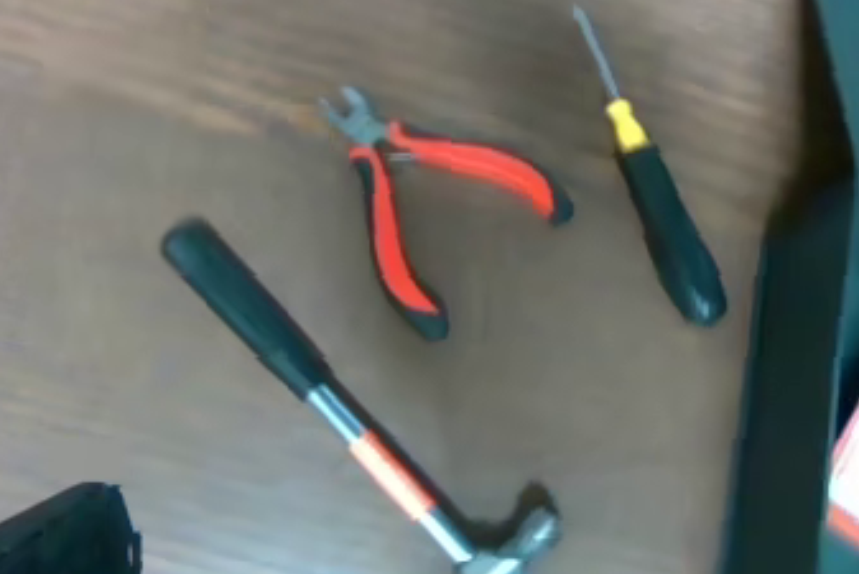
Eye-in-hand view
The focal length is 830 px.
From the camera's view, is the claim 'the hammer at (212, 269) is not right of the screwdriver at (689, 271)' mistaken?
A: yes B: no
Answer: B
To pass between the screwdriver at (689, 271) and the hammer at (212, 269) without going around either, which side of the hammer at (212, 269) should the fingers skim past, left or right?
A: right B: left
Answer: A
